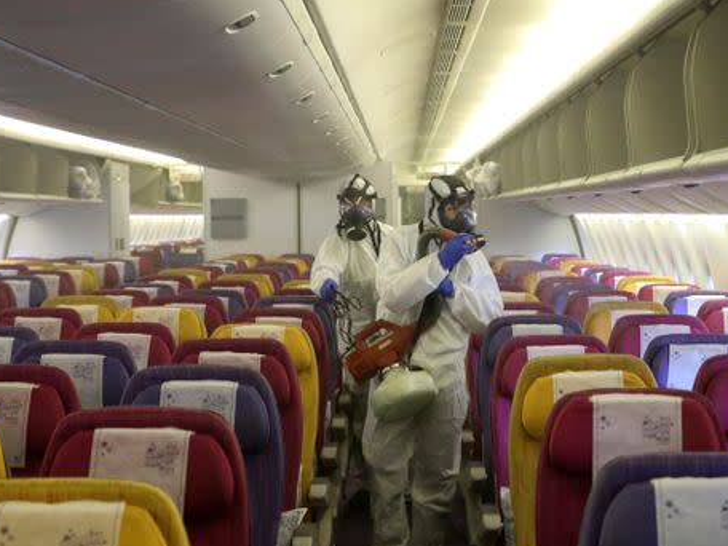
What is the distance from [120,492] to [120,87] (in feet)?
16.2

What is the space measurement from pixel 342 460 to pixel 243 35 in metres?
3.11

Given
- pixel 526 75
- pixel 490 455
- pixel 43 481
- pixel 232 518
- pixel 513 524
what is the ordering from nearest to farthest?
pixel 43 481, pixel 232 518, pixel 513 524, pixel 490 455, pixel 526 75

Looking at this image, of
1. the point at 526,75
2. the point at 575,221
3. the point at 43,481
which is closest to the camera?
the point at 43,481

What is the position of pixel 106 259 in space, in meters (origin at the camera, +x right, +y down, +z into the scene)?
(-4.03, -0.21, 17.96)

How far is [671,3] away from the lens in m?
5.12

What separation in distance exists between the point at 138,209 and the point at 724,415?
26174 millimetres

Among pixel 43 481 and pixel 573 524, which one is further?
pixel 573 524

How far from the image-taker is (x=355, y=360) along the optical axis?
6.15 m

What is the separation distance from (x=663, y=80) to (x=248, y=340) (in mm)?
3392

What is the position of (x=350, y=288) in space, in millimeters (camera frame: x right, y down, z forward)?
(-109, 126, 9317)

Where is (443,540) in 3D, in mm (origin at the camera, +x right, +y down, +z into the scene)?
(435, 1472, 6143)

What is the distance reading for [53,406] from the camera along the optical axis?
3.99 metres

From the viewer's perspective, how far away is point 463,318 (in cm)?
617

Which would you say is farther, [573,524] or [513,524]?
[513,524]

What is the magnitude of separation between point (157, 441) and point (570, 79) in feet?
20.3

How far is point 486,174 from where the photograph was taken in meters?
13.6

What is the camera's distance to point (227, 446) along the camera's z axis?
10.1ft

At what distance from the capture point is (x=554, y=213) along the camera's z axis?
18.4 meters

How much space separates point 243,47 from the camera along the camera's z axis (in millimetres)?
5739

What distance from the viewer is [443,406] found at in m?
6.01

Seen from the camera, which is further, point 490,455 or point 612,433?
point 490,455

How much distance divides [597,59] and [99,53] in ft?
10.7
